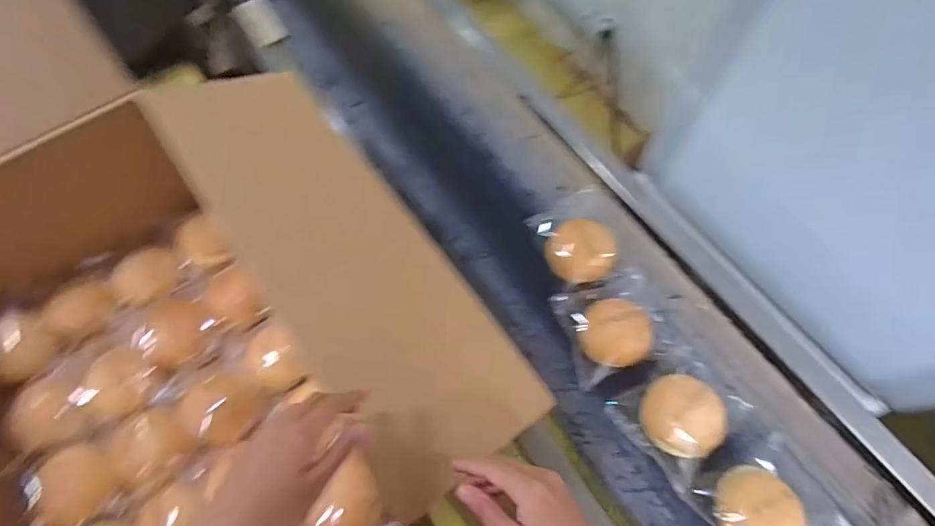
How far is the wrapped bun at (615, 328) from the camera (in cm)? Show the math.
Edge pixels: (576, 335), (654, 335)
True span ≈ 11.1 cm
Apparent span = 654 - 576 = 78 px
Focal length ≈ 470 px
Depth = focal length × true span / apparent span = 470 × 11.1 / 78 = 66.9 cm
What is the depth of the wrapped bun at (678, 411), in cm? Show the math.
Edge pixels: (638, 416), (727, 416)
True span ≈ 11.6 cm
Apparent span = 727 - 638 = 89 px
Depth = focal length × true span / apparent span = 470 × 11.6 / 89 = 61.3 cm
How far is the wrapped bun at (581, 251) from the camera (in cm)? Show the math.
Edge pixels: (544, 251), (617, 251)
True span ≈ 11.1 cm
Apparent span = 617 - 544 = 73 px
Depth = focal length × true span / apparent span = 470 × 11.1 / 73 = 71.5 cm
